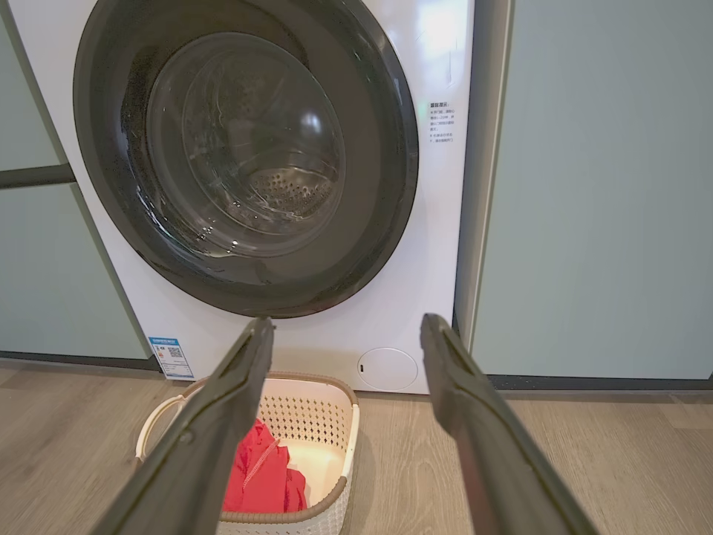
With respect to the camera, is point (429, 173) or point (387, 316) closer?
point (429, 173)

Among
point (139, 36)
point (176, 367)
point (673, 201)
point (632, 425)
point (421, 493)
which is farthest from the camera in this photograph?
point (176, 367)

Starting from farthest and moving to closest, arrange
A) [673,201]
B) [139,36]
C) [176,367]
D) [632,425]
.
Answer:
[176,367] > [632,425] > [673,201] > [139,36]

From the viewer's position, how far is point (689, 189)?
47.0 cm

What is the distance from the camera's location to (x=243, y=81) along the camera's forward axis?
0.471m

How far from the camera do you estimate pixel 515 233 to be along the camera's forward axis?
20.50 inches

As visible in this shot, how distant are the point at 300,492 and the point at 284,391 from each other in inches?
5.89

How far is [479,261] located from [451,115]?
0.710 ft

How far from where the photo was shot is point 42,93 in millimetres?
492

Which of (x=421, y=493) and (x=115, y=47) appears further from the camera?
(x=421, y=493)

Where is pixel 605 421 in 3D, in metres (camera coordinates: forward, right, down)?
(0.653, 0.449, 0.278)

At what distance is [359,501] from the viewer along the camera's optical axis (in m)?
0.548

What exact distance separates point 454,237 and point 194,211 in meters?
0.409

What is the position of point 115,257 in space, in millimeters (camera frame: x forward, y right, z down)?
(624, -430, -17)

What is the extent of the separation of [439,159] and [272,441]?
47.5 centimetres

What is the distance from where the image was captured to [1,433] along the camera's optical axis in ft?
2.324

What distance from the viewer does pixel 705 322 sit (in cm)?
56.3

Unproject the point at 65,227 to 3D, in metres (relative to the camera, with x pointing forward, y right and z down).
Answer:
(0.607, -0.511, -0.071)

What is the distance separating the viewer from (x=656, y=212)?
19.24 inches

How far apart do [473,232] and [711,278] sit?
35.4 cm

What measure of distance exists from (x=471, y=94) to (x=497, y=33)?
0.068m

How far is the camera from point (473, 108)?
0.458 metres

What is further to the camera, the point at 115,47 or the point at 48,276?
the point at 48,276
